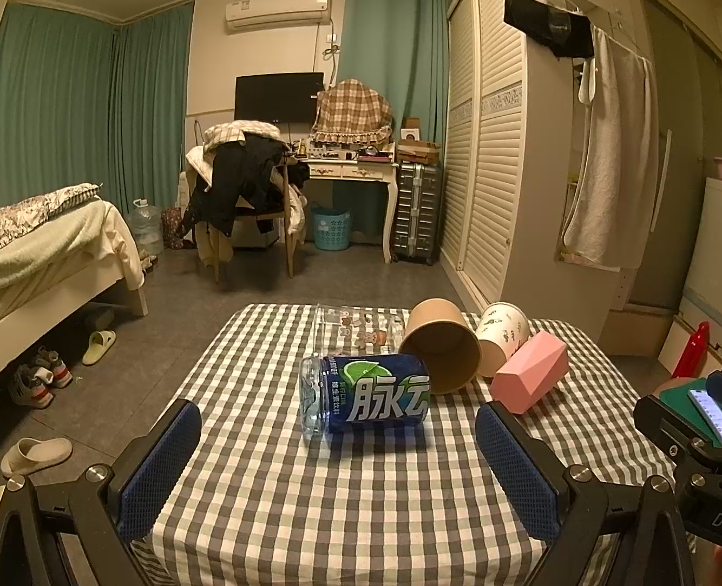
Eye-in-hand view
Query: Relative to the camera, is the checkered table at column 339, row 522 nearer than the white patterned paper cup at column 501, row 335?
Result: Yes.
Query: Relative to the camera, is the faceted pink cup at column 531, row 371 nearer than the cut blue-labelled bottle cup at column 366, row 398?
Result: No.
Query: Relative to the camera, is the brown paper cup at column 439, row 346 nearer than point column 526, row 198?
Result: Yes.
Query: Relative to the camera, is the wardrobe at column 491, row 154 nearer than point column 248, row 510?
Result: No.
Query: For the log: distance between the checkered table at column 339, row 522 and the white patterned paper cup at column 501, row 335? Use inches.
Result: 10 in.
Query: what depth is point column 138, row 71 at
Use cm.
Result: 225 cm.
